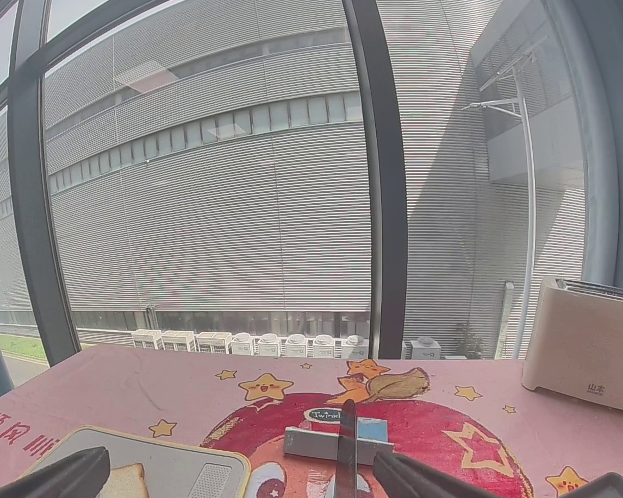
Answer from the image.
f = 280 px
- At what distance from the camera does the surface at column 125, row 235 appear?
- about 97.2cm
- Give me the range from the camera to the surface at column 148, row 341.
- about 101.0cm
- Estimate the camera's range to the surface at column 163, row 151.
- about 92.3cm
- distance camera the surface at column 105, row 179
- about 95.6cm
- For this image, is the surface at column 53, row 114 less than 51cm away from the camera?
- no
- I'd like to know the distance between the surface at column 125, row 235 and the surface at column 148, row 341.
- about 45.8cm
